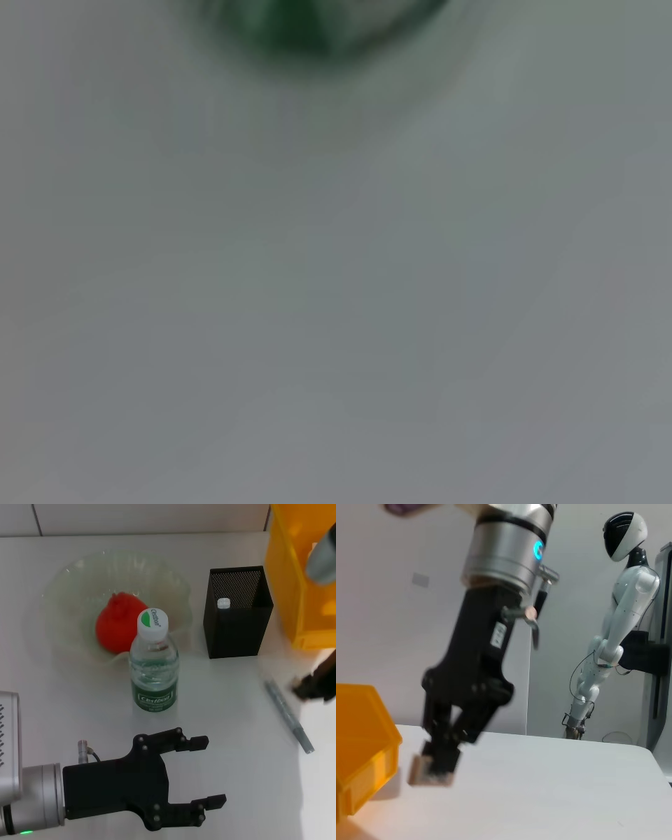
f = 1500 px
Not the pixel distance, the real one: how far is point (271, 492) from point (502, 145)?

approximately 79 mm

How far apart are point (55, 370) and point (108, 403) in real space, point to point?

approximately 12 mm

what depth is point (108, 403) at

approximately 291 mm

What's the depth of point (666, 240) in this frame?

approximately 281 mm

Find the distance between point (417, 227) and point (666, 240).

approximately 48 mm

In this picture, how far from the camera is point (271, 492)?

approximately 281 mm

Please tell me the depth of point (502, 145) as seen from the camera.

approximately 291 mm

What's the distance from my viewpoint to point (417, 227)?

approximately 290 mm

